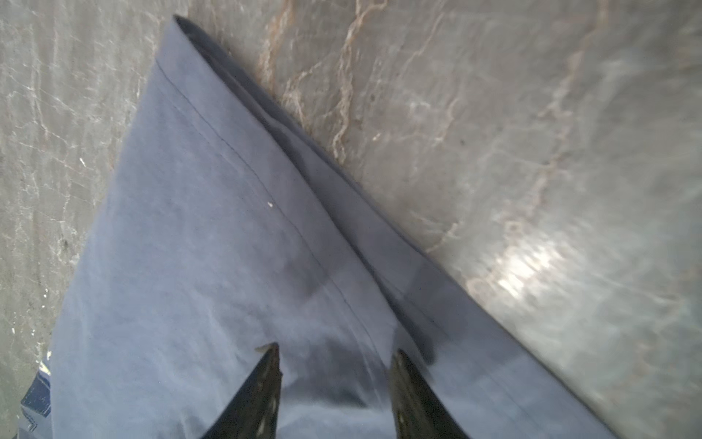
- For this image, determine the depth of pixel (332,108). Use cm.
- 9.6 cm.
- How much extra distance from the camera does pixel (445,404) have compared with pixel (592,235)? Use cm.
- 2.5 cm.
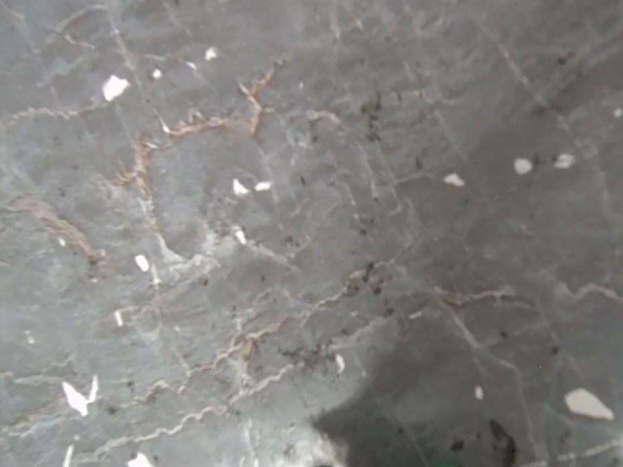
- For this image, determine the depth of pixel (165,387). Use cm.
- 11.7 cm.
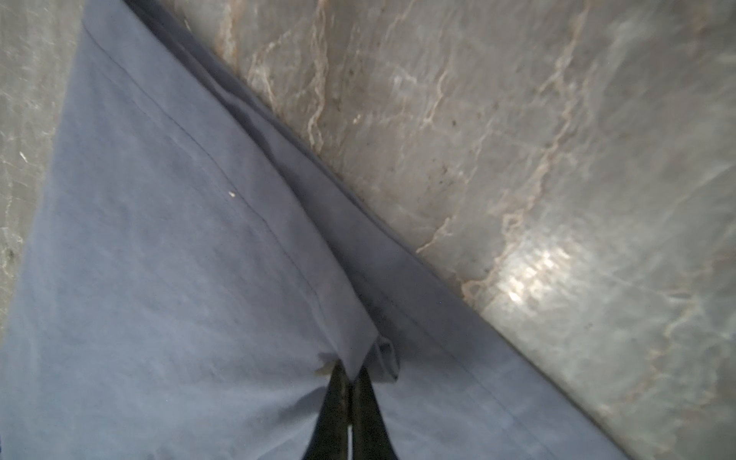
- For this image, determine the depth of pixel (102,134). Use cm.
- 10.1 cm.
